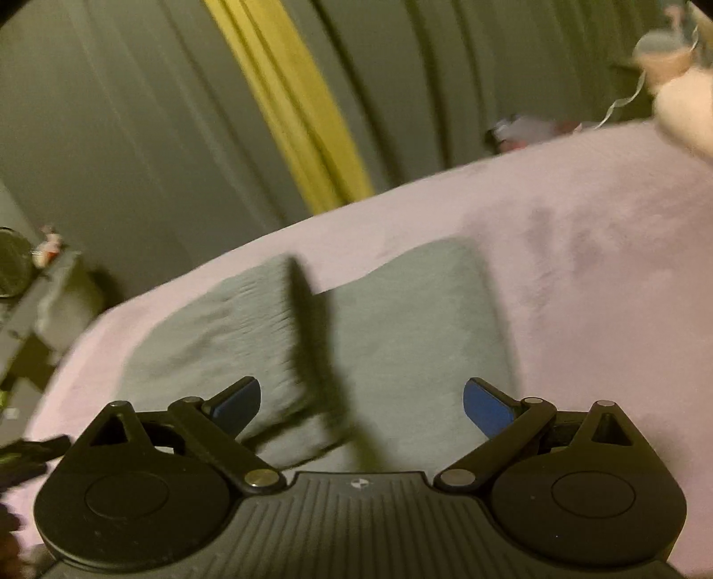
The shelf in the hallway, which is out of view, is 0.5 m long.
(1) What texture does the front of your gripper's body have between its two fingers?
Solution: Parallel ridges
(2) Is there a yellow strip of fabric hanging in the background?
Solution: Yes, a yellow strip hangs in the background.
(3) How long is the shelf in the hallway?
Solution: 0.5 m
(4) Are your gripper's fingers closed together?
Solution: No, they are spread apart.
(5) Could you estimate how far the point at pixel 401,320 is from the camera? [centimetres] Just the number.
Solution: 25.0
